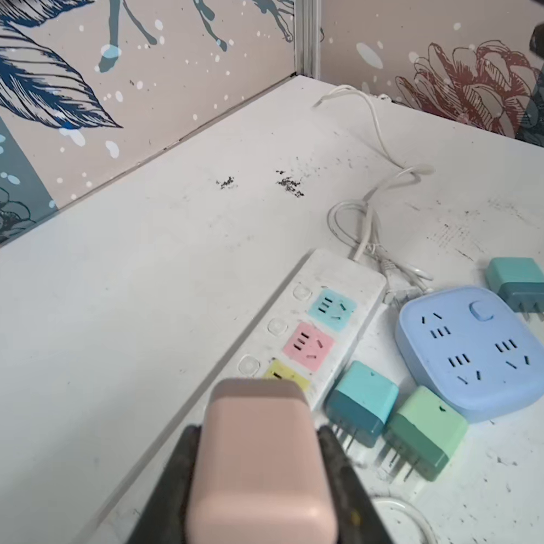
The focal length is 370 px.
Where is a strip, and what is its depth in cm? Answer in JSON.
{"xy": [336, 276], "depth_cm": 36.3}
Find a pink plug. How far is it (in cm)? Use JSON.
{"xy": [259, 469], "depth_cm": 6.8}
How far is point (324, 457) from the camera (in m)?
0.080
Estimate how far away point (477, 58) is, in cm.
57.6
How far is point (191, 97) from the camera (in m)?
0.660
